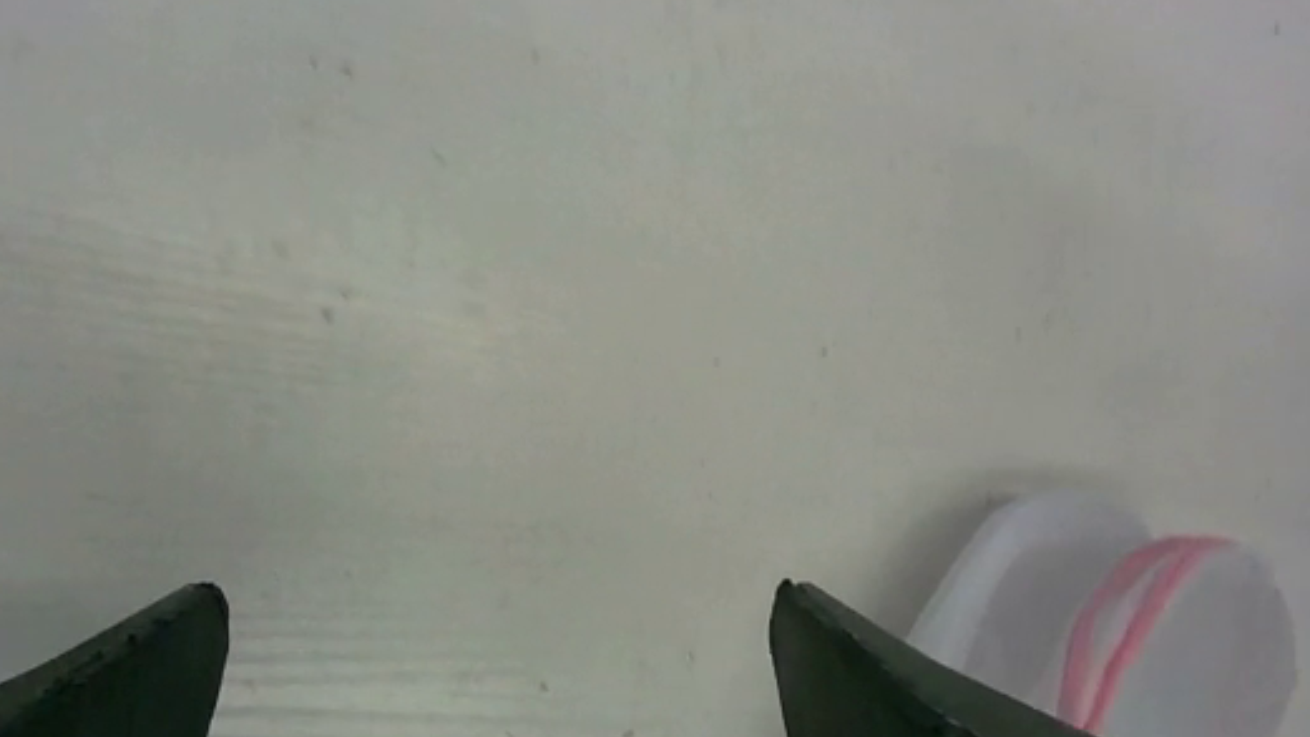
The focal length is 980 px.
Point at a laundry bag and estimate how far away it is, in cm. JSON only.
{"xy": [1157, 627], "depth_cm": 29.1}
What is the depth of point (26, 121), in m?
0.20
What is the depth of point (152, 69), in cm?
21.1
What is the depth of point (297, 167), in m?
0.23
